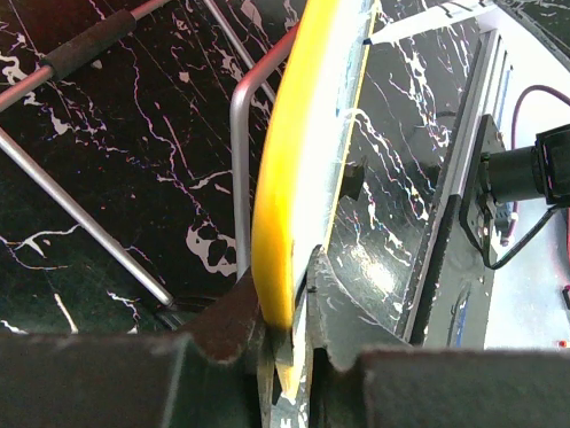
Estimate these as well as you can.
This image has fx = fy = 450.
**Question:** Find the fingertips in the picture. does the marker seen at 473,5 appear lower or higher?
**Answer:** Higher.

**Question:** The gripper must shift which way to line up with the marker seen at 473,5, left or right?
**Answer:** right

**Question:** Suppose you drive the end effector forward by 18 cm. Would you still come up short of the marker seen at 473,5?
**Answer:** No.

